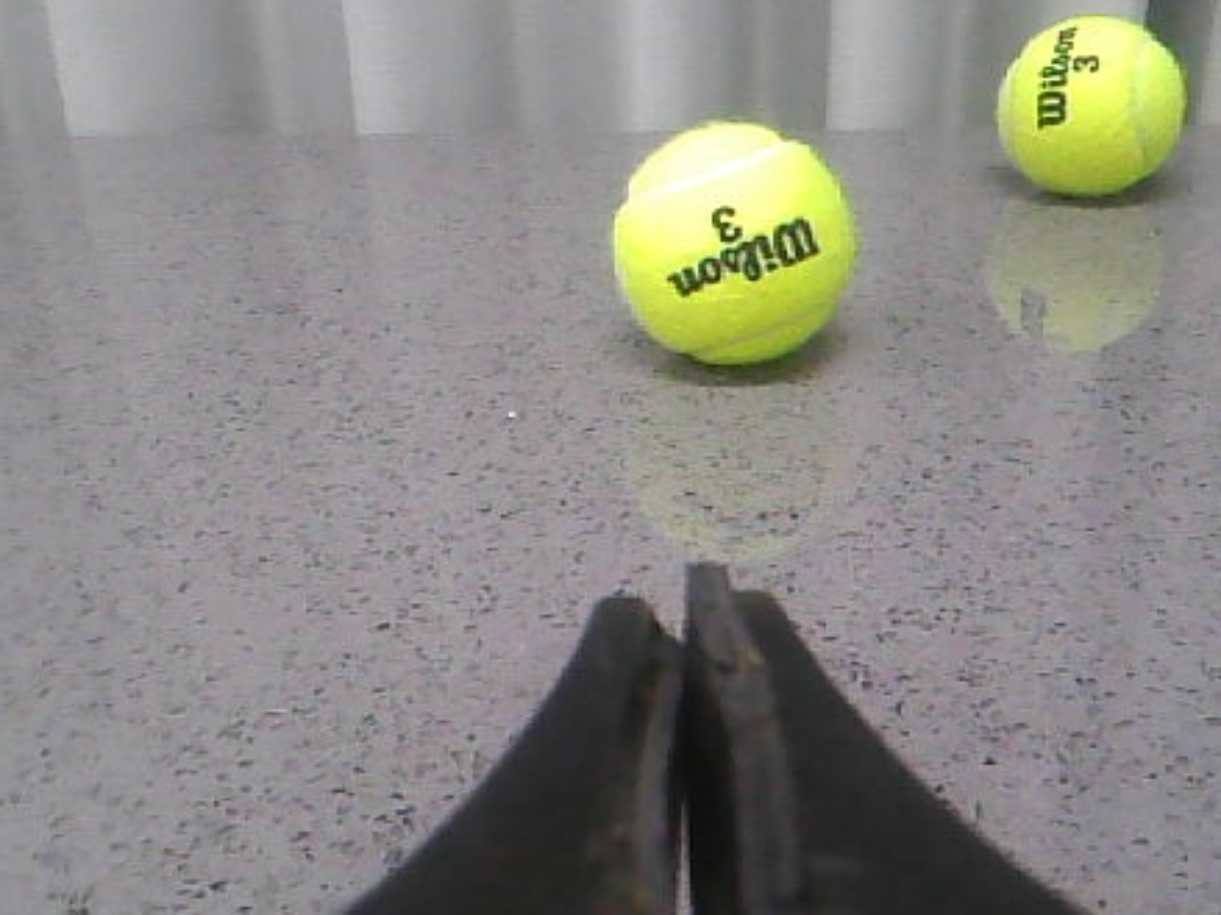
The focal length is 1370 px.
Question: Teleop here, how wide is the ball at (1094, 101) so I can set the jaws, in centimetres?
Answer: 6.6cm

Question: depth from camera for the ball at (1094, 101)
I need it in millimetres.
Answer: 492mm

